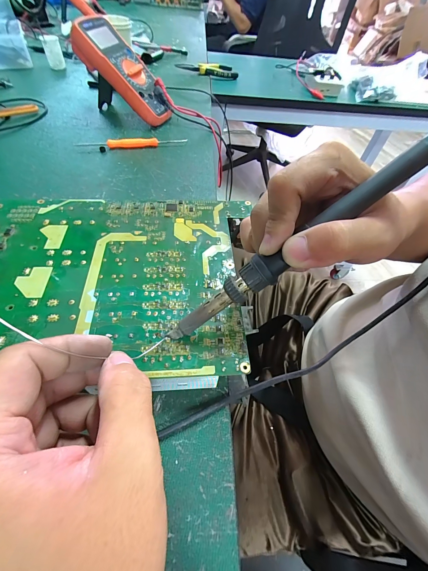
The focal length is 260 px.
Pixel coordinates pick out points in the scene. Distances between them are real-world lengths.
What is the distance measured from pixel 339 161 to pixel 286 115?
0.64 m

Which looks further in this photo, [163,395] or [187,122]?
[187,122]

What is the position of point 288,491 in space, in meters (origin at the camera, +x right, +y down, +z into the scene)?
(0.094, 0.259, 0.323)

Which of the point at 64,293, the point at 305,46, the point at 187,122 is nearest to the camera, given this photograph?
the point at 64,293

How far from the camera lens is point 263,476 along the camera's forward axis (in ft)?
1.09

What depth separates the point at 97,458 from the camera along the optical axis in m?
0.09

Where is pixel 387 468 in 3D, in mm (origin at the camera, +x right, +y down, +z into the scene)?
(148, 157, 220)

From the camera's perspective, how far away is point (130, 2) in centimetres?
111.4

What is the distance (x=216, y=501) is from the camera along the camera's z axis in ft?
0.54

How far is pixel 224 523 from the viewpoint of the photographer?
6.30 inches

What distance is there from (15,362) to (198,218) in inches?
8.32

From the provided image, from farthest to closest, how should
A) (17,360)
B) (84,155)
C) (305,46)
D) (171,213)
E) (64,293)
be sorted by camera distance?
(305,46) → (84,155) → (171,213) → (64,293) → (17,360)

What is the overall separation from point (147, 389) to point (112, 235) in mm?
177

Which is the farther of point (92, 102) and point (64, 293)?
point (92, 102)

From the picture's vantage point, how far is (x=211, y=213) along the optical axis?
28.3 centimetres

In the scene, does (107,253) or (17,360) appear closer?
(17,360)

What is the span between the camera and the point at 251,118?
671mm

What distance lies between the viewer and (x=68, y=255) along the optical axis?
0.23 m

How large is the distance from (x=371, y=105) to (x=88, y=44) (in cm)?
65.5

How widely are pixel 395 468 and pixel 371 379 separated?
0.08 meters

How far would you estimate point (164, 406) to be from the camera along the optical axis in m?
0.20

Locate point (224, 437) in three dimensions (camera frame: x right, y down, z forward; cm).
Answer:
(0.7, 11.0, 18.8)

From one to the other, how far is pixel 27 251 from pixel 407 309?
0.36 meters
